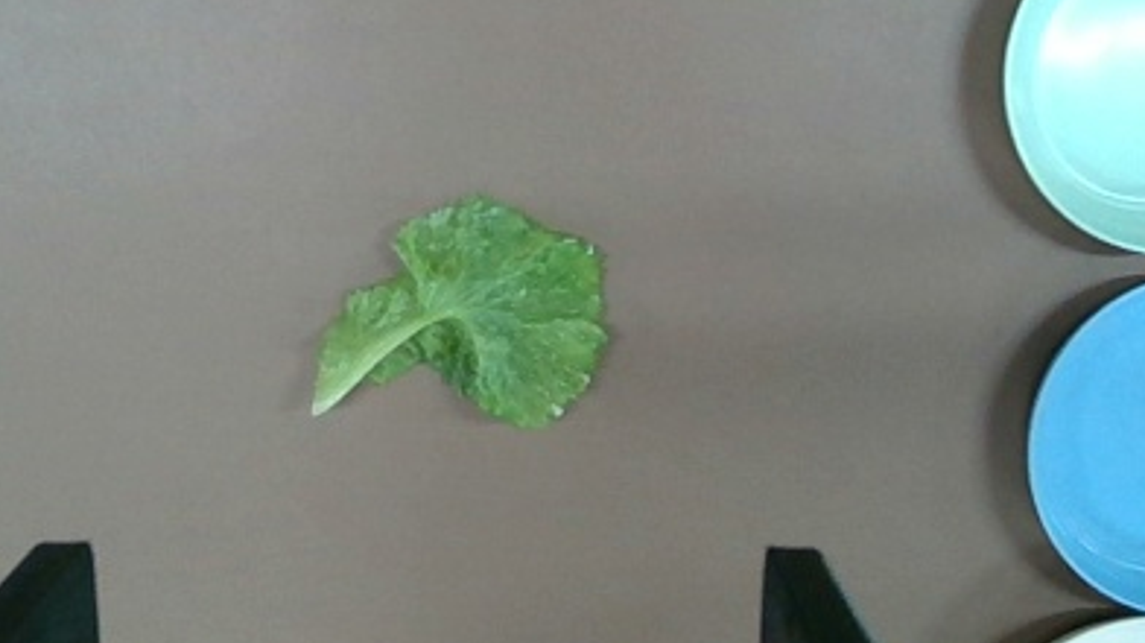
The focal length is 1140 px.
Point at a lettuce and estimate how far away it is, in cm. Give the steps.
Location: (468, 314)
Edges: (342, 301), (601, 319)
Size in the image = √((601 - 342)² + (319 - 301)²) = 260 px
Actual size ≈ 14.5 cm
Distance = focal length × actual size / size in the image = 1140 × 14.5 / 260 = 63.6 cm
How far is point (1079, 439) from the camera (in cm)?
65.0
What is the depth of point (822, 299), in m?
0.65
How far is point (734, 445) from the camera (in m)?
0.65
